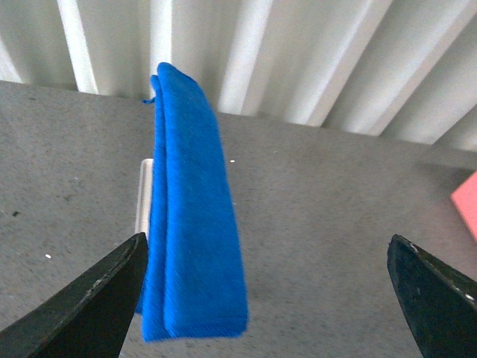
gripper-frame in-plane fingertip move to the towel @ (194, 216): left: 5.1 centimeters, then down: 9.9 centimeters
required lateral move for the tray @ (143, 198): left
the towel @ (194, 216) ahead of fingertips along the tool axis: 15.2 centimeters
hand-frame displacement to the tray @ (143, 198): left: 15.3 centimeters, then down: 17.5 centimeters, then forward: 30.3 centimeters
